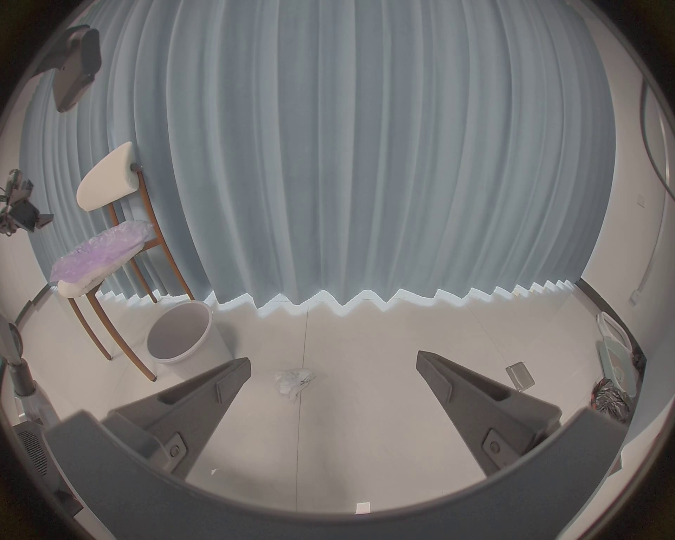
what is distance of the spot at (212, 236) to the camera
It's about 637 mm away.

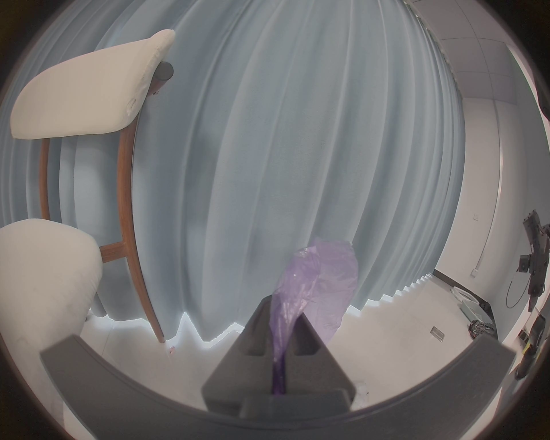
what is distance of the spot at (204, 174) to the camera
It's about 278 mm away.

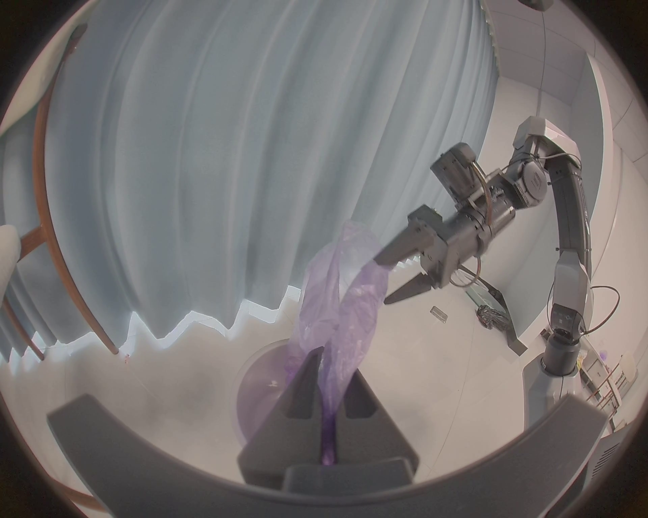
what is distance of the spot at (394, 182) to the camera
It's about 653 mm away.

